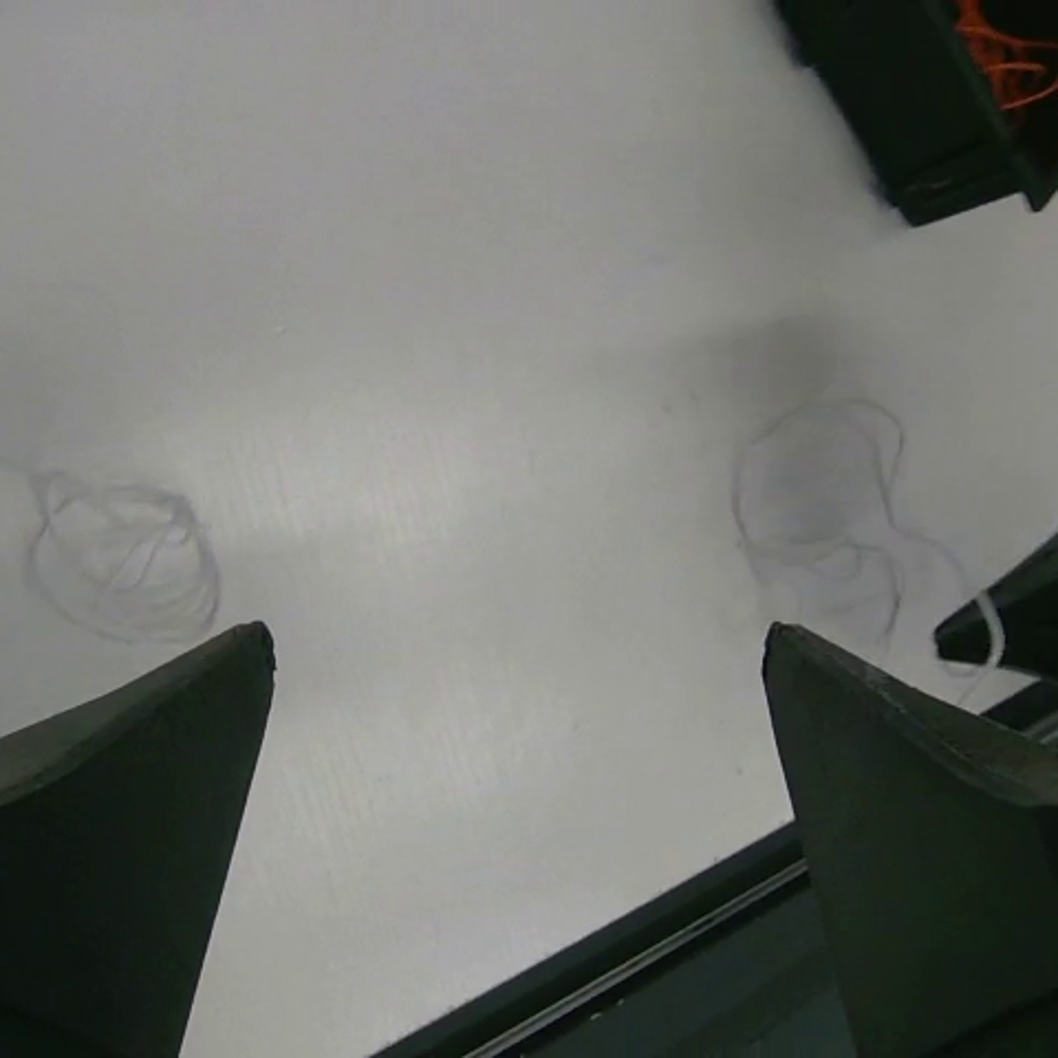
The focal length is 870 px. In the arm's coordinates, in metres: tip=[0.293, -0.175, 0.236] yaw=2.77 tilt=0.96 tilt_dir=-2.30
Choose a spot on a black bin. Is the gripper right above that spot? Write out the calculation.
Black bin: at (895, 65)
Going straight down, the gripper lands at: (280, 581)
Error right in the image ≈ 0.280 m
Error up in the image ≈ 0.243 m
Image right, in the arm's axes = (cos(yaw), sin(yaw)) = (cos(2.77), sin(2.77)) = (-0.932, 0.363)
Image up, in the arm's axes = (-sin(yaw), cos(yaw)) = (-0.363, -0.932)
Move = error right × image right + error up × image up = 0.280 × (-0.932, 0.363) + 0.243 × (-0.363, -0.932) = (-0.349, -0.125) m
Goal = tip + move = (0.293, -0.175) + (-0.349, -0.125) = (-0.056, -0.300) m
Distance to move = √((-0.349)² + (-0.125)²) = 0.371 m
Lined up (within 0.02 m)? 0.371 ≥ 0.02, so no
